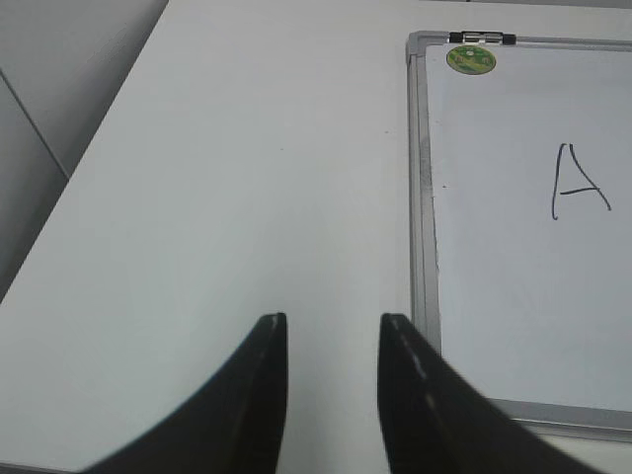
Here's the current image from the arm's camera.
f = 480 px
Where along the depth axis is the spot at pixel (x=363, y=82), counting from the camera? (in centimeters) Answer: Its depth is about 53.3 centimeters.
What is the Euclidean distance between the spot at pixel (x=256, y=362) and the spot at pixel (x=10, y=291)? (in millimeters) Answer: About 365 millimeters.
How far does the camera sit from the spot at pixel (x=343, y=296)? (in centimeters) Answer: Close to 37.2 centimeters.
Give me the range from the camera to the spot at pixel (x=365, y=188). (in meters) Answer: Maybe 0.439 meters.
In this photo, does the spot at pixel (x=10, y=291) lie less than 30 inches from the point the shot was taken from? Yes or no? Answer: Yes.
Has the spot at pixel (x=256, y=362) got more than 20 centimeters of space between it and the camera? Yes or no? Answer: No.
